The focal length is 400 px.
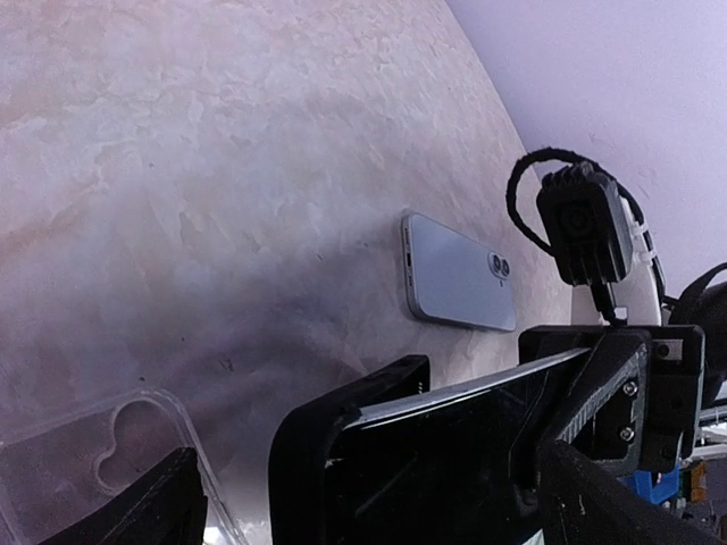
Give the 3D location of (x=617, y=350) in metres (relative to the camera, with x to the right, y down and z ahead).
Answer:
(0.104, 0.032, 0.141)

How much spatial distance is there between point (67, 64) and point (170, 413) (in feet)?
0.49

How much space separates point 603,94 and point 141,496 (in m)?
0.69

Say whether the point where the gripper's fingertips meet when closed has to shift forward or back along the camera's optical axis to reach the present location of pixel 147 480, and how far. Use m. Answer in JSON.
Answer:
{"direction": "back", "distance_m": 0.021}

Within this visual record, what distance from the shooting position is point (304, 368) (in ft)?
0.58

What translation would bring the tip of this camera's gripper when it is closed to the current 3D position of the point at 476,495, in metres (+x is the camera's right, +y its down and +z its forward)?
(0.031, 0.013, 0.006)

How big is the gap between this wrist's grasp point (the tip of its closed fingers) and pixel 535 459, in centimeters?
6.3

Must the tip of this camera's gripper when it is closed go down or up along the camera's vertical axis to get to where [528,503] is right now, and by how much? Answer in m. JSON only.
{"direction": "down", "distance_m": 0.030}

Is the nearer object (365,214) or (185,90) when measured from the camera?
(185,90)

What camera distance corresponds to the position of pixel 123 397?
0.12m

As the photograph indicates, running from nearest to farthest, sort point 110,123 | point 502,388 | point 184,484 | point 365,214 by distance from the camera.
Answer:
1. point 184,484
2. point 502,388
3. point 110,123
4. point 365,214

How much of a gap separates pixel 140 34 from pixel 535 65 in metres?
0.59

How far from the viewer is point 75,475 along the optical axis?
0.10 metres

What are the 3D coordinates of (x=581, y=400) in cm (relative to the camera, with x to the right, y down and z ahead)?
(7.8, 4.6, 12.5)

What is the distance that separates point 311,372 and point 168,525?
0.353 ft

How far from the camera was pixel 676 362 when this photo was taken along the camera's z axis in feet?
0.46

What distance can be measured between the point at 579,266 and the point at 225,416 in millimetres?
164

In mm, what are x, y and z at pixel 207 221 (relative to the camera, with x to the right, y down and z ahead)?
(-66, -22, 159)

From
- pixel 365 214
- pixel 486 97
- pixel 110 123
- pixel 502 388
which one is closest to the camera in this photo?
pixel 502 388

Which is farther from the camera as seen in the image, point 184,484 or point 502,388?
point 502,388

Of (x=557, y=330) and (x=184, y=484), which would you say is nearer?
(x=184, y=484)

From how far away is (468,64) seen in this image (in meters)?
0.48

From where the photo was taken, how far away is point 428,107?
1.132 ft

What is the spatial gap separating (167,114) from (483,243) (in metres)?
0.28

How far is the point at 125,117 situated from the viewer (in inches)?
5.48

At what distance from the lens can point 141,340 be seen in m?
0.13

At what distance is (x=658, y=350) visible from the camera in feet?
0.48
